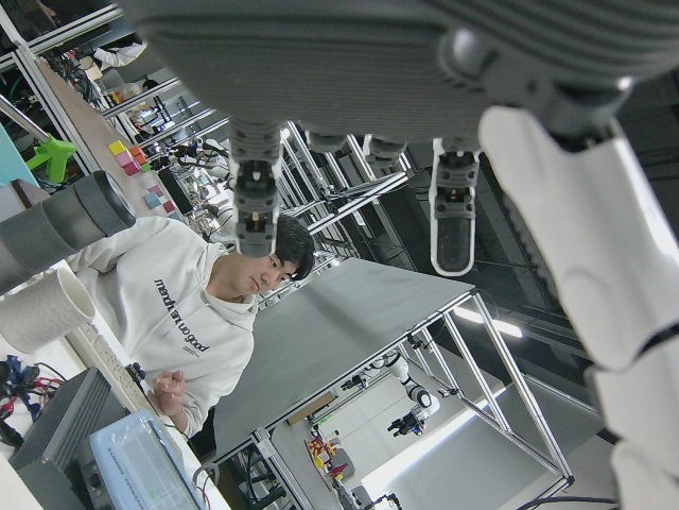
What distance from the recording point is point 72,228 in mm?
558

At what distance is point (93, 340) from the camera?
0.853 m

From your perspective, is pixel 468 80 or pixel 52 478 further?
pixel 52 478

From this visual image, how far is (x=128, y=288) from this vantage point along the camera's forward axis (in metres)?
1.278

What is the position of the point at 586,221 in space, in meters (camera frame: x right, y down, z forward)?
(0.038, -0.005, 0.076)

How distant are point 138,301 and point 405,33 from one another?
4.362ft

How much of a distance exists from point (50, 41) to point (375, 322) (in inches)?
76.99

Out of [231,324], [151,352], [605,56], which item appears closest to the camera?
[605,56]

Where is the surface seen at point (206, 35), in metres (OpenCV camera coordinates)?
(-0.021, -0.034, 0.076)

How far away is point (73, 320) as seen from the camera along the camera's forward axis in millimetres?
659

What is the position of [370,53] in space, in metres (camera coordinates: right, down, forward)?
(0.005, -0.031, 0.076)

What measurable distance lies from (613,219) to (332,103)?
0.166 ft

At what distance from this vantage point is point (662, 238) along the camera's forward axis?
0.241ft

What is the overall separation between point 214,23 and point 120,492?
52.4 cm

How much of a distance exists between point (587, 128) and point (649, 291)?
0.026m

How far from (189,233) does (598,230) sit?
4.700 feet

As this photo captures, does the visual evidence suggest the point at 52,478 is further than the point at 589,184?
Yes

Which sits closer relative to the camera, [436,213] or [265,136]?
[265,136]

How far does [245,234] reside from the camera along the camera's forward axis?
0.645 feet

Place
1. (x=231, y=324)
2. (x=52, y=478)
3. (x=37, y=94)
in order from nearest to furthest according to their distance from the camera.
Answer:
(x=52, y=478) < (x=231, y=324) < (x=37, y=94)

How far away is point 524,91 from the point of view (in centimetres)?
7.5

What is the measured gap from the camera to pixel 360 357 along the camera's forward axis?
91.87 inches

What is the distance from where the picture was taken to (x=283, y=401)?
7.609 ft
